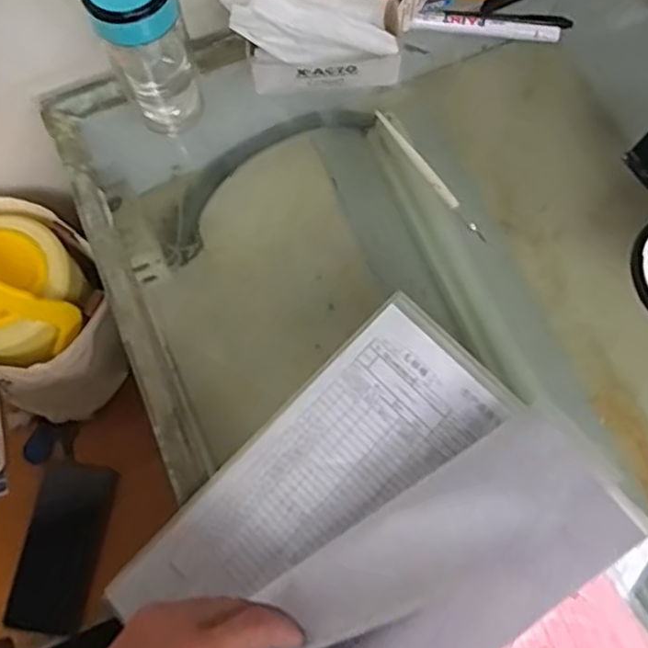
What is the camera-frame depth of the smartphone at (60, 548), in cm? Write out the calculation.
Edge pixels: (85, 464), (38, 634)
Physical size across the line of sight ≈ 19.1 cm
Size in pixels = √((85 - 38)² + (634 - 464)²) = 176 px
Focal length ≈ 720 px
Depth = focal length × physical size / size in pixels = 720 × 19.1 / 176 = 78.1 cm
